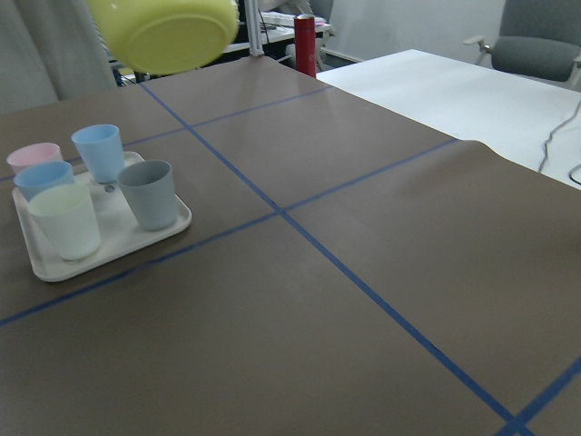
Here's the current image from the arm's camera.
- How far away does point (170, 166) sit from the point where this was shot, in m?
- 0.595 m
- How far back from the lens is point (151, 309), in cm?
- 49.9 cm
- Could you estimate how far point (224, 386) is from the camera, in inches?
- 16.1 in
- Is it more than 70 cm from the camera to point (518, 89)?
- Yes
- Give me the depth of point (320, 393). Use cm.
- 39.7 cm
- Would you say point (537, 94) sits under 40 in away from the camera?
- No
